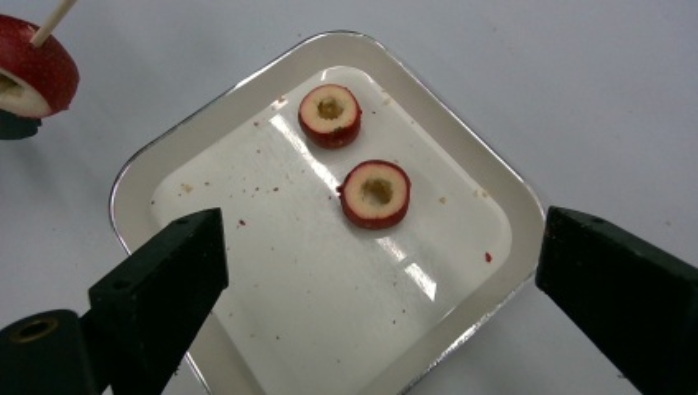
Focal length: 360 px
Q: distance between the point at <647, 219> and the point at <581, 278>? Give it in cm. 11.9 centimetres
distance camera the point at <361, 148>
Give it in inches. Maybe 6.9 inches.
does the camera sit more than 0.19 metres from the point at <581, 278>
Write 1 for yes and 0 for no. 0
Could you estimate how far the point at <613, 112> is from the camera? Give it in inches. Its depth is about 7.0 inches.
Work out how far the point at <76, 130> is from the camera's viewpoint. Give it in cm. About 19.2 centimetres.
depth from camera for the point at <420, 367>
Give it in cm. Roughly 13.1 centimetres from the viewpoint.
